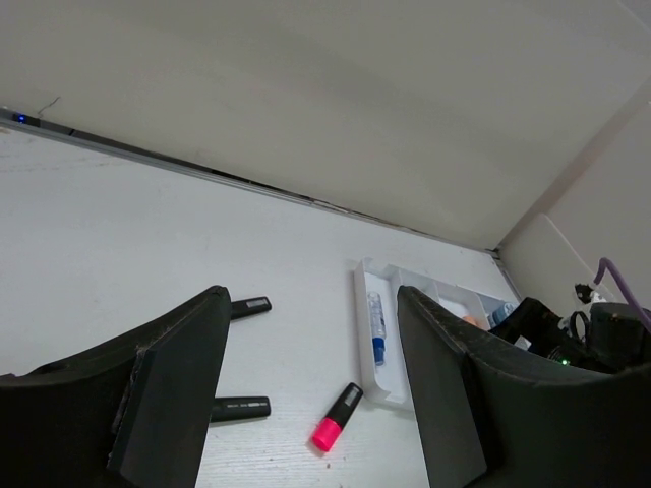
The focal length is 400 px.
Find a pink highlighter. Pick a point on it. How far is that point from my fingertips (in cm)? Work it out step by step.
Where the fingertips would meet: pixel (312, 293), depth: about 14.9 cm
Pink highlighter: pixel (338, 417), depth: about 49.1 cm
Ahead = object depth - fingertip depth = 49.1 - 14.9 = 34.2 cm
Right of the fingertips: about 1.8 cm
Down from the fingertips: about 19.1 cm
Total distance = sqrt(ahead^2 + right^2 + down^2) = sqrt(34.2^2 + 1.8^2 + 19.1^2) = 39.2 cm
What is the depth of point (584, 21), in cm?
69.1
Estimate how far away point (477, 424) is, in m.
0.070
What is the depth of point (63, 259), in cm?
49.0
